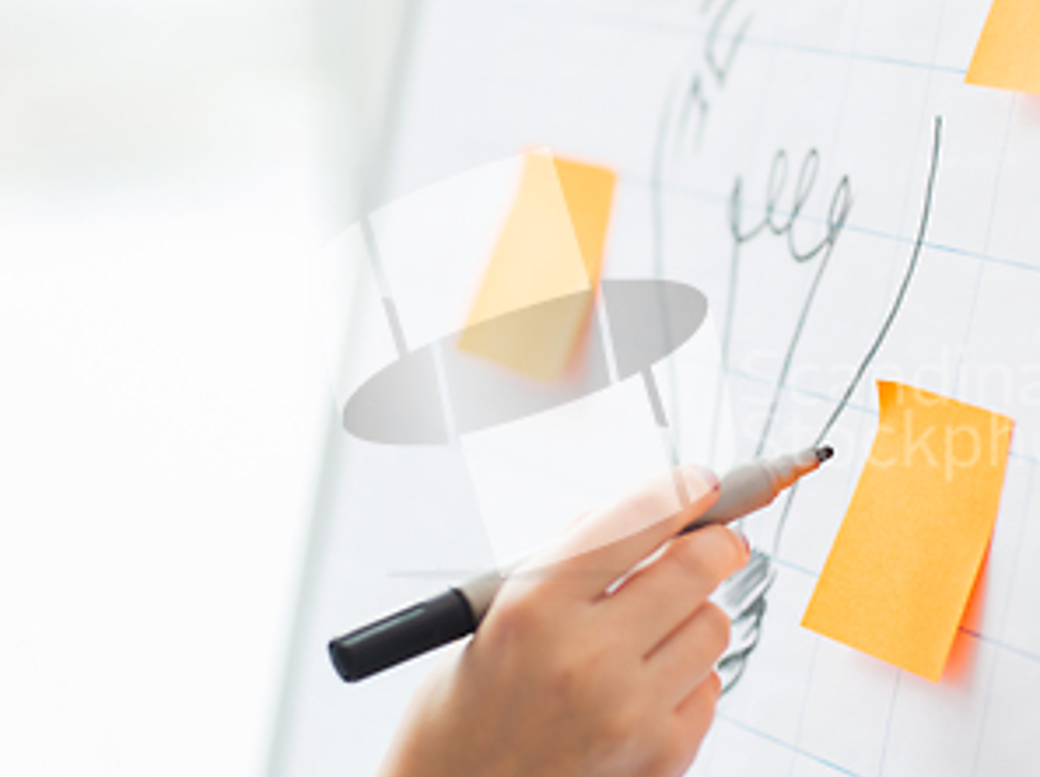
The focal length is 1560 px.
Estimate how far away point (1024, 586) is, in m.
0.399
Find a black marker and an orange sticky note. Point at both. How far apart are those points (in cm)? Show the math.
Black marker: at (488, 586), depth ≈ 40.3 cm
Orange sticky note: at (915, 530), depth ≈ 41.8 cm
Difference in the image plane ≈ 11.3 cm
Depth difference = 41.8 − 40.3 = 1.5 cm
Total distance = √(difference in the image plane² + depth difference²) = √(11.3² + 1.5²) = 11.4 cm
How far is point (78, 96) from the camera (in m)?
0.615
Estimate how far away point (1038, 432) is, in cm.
40.0
